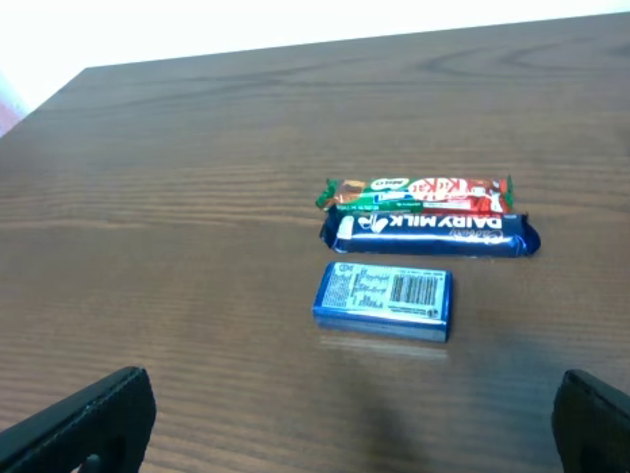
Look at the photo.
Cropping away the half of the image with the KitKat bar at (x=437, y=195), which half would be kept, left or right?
left
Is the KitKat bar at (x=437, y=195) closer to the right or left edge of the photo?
right
